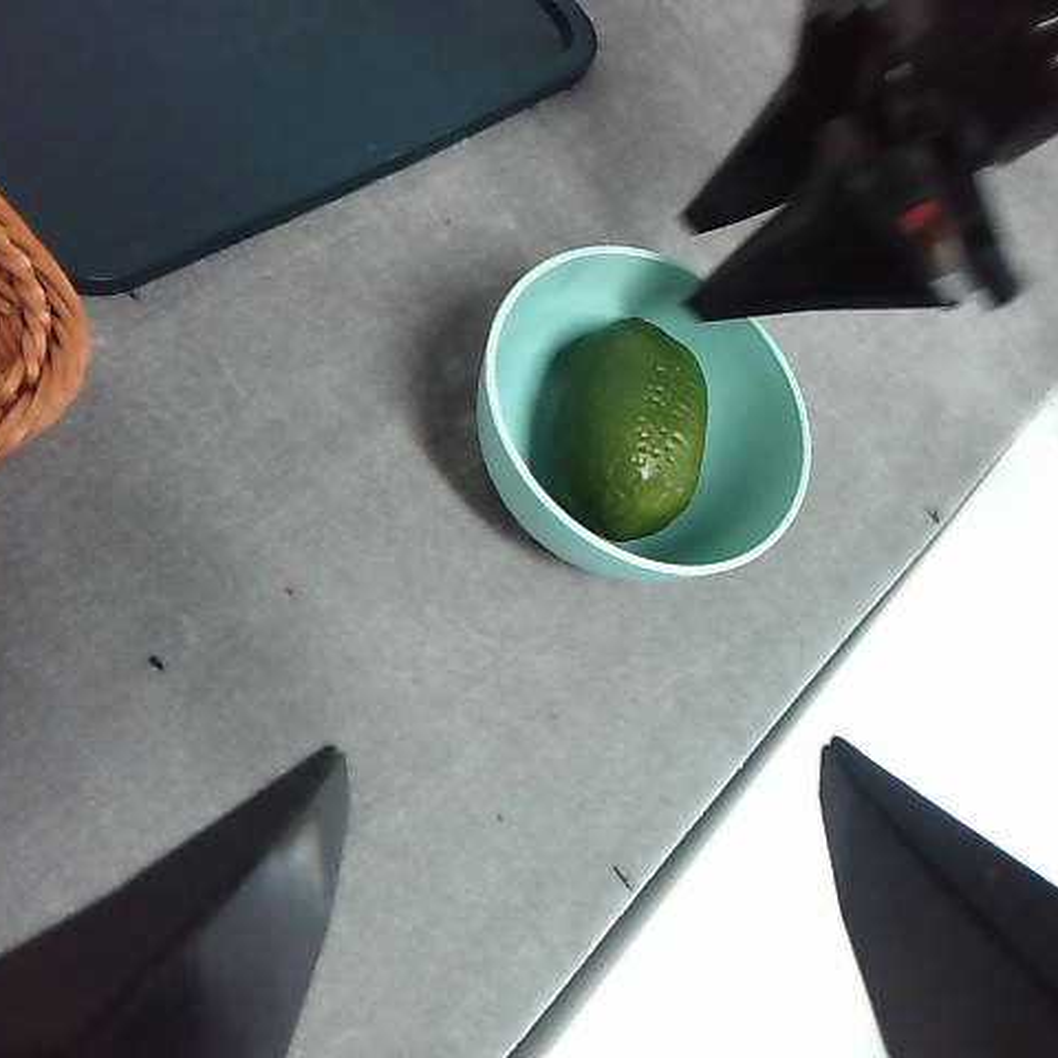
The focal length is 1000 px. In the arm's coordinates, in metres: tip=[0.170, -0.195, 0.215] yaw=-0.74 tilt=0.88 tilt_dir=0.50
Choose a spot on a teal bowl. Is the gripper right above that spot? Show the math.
Teal bowl: pixel (530, 331)
Going straight down, the gripper lands at: (337, 922)
Error right in the image ≈ 0.041 m
Error up in the image ≈ 0.195 m
Image right, in the arm's axes = (cos(yaw), sin(yaw)) = (cos(-0.74), sin(-0.74)) = (0.738, -0.674)
Image up, in the arm's axes = (-sin(yaw), cos(yaw)) = (0.674, 0.738)
Move = error right × image right + error up × image up = 0.041 × (0.738, -0.674) + 0.195 × (0.674, 0.738) = (0.162, 0.116) m
Target = tip + move = (0.170, -0.195) + (0.162, 0.116) = (0.332, -0.079) m
Length of the move = √(0.162² + 0.116²) = 0.199 m
Lined up (within 0.02 m)? 0.199 ≥ 0.02, so no
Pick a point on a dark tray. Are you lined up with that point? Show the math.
Dark tray: pixel (265, 113)
Going straight down, the gripper lands at: (337, 922)
Error right in the image ≈ -0.058 m
Error up in the image ≈ 0.274 m
Image right, in the arm's axes = (cos(yaw), sin(yaw)) = (cos(-0.74), sin(-0.74)) = (0.738, -0.674)
Image up, in the arm's axes = (-sin(yaw), cos(yaw)) = (0.674, 0.738)
Move = error right × image right + error up × image up = -0.058 × (0.738, -0.674) + 0.274 × (0.674, 0.738) = (0.142, 0.241) m
Target = tip + move = (0.170, -0.195) + (0.142, 0.241) = (0.312, 0.046) m
Length of the move = √(0.142² + 0.241²) = 0.280 m
Lined up (within 0.02 m)? 0.280 ≥ 0.02, so no
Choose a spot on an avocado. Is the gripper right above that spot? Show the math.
Avocado: pixel (631, 426)
Going straight down, the gripper lands at: (337, 922)
Error right in the image ≈ 0.074 m
Error up in the image ≈ 0.154 m
Image right, in the arm's axes = (cos(yaw), sin(yaw)) = (cos(-0.74), sin(-0.74)) = (0.738, -0.674)
Image up, in the arm's axes = (-sin(yaw), cos(yaw)) = (0.674, 0.738)
Move = error right × image right + error up × image up = 0.074 × (0.738, -0.674) + 0.154 × (0.674, 0.738) = (0.158, 0.064) m
Target = tip + move = (0.170, -0.195) + (0.158, 0.064) = (0.328, -0.131) m
Length of the move = √(0.158² + 0.064²) = 0.170 m
Lined up (within 0.02 m)? 0.170 ≥ 0.02, so no
